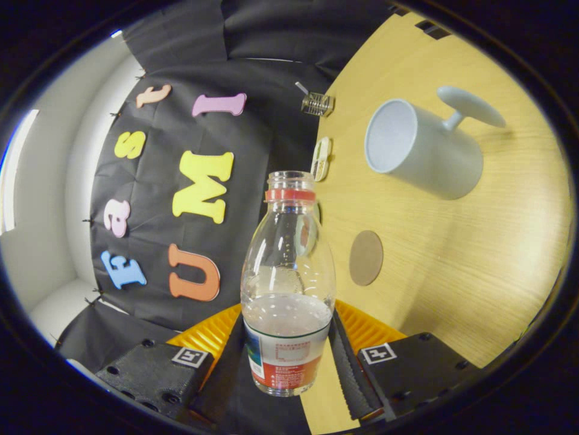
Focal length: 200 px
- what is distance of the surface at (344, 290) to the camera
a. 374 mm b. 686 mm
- a
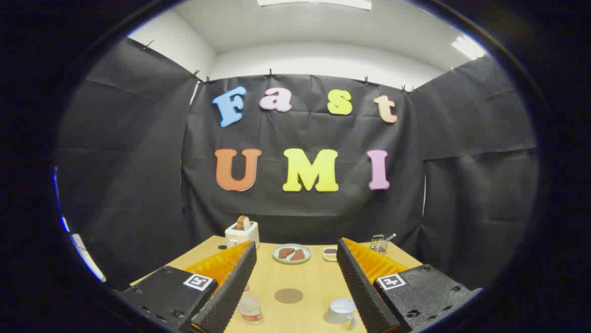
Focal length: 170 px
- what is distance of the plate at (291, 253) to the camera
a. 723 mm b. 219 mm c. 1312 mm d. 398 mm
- a
